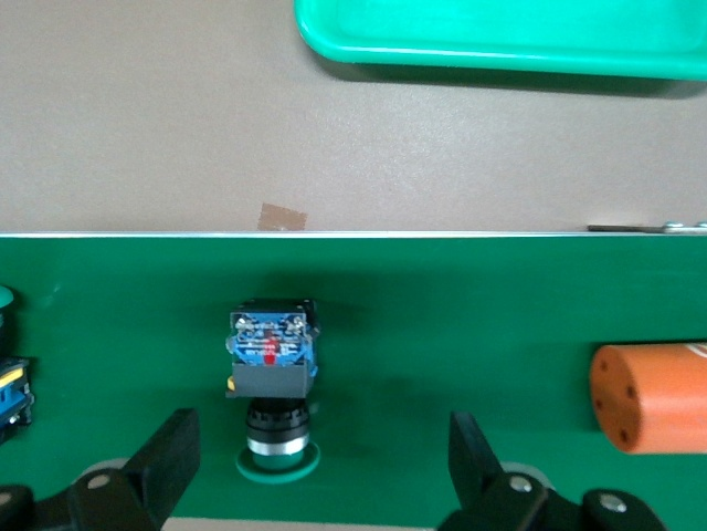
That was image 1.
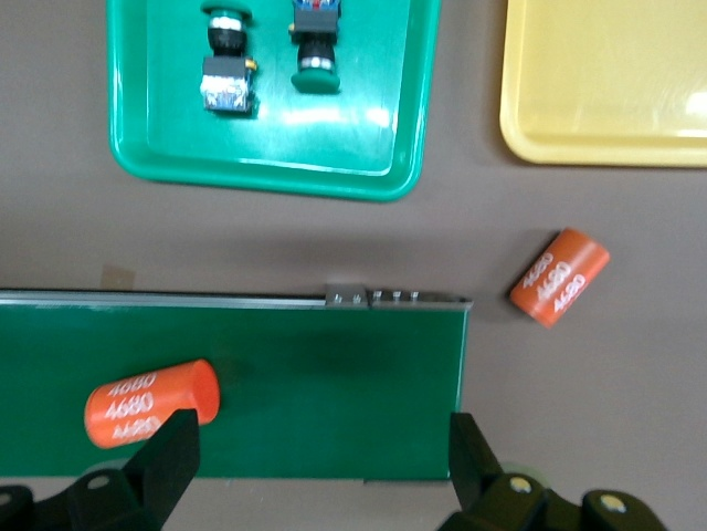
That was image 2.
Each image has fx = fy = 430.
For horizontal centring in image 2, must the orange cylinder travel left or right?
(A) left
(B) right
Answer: B
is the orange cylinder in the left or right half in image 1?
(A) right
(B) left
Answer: A
